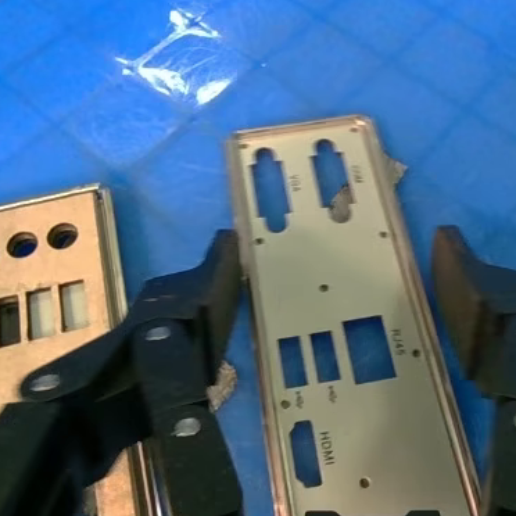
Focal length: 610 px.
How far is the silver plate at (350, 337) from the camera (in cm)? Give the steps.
Physical span ≈ 4.7 cm
Opposite edges: (257, 339), (429, 315)
Apparent span = √((429 - 257)² + (339 - 315)²) = 174 px
Depth = focal length × physical span / apparent span = 610 × 4.7 / 174 = 16.5 cm
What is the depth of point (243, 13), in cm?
21.9
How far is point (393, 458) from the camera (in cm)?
14.8
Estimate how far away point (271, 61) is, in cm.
20.8
